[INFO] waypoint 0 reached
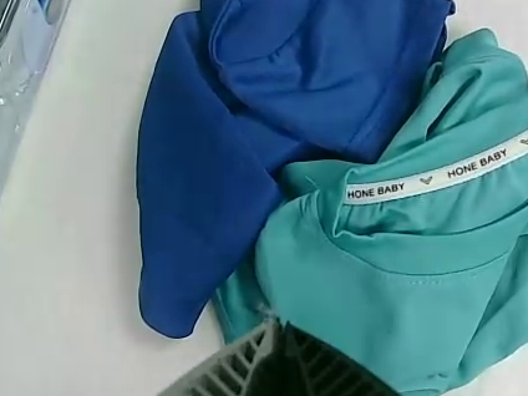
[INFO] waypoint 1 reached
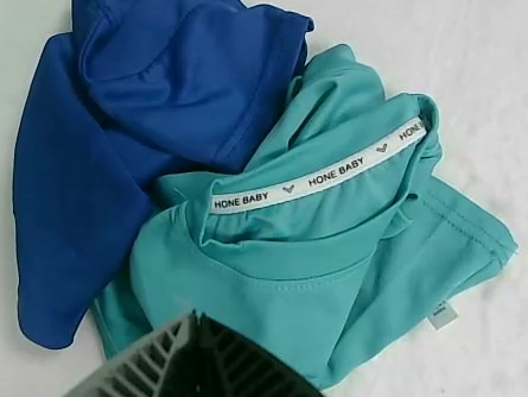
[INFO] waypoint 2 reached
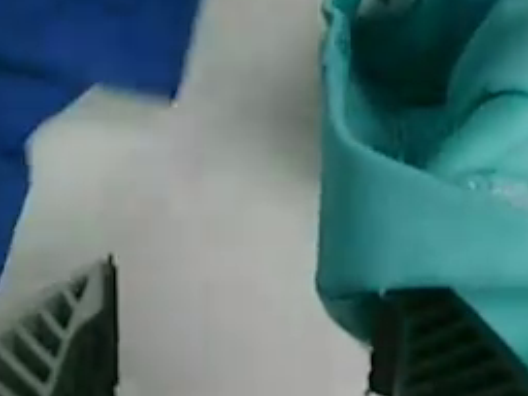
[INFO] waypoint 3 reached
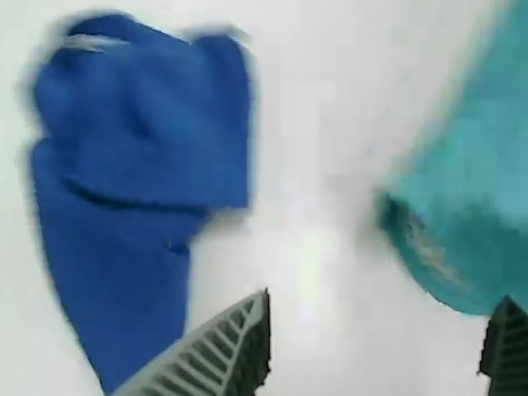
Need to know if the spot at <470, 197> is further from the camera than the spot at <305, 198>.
No
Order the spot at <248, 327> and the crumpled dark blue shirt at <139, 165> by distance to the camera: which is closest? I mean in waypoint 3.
The spot at <248, 327>
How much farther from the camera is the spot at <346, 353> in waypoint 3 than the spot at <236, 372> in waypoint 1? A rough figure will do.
184 millimeters
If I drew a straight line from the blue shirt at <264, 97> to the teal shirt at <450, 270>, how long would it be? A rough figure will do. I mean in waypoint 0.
Approx. 132 millimeters
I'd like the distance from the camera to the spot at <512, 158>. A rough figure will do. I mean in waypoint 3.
Approx. 253 millimeters
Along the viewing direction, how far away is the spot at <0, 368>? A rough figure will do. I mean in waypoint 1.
Approx. 331 millimeters
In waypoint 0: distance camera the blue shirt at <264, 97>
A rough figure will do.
Approx. 303 millimeters
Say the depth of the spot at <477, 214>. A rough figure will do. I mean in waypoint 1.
Approx. 290 millimeters
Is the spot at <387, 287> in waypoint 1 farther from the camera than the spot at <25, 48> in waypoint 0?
No
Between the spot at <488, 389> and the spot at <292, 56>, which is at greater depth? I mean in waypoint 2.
The spot at <292, 56>
